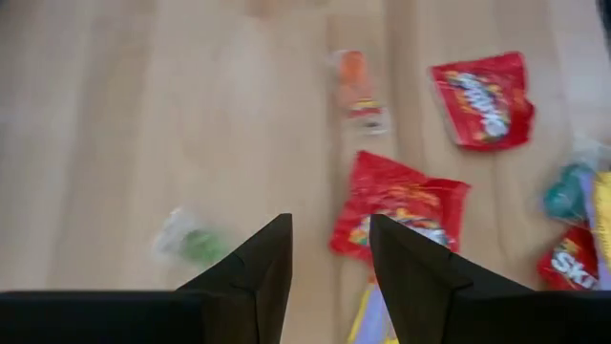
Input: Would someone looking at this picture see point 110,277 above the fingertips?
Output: no
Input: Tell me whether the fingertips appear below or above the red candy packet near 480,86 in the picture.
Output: below
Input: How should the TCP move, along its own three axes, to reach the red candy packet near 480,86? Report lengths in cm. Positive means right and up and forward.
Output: (+11.7, +3.9, +14.0)
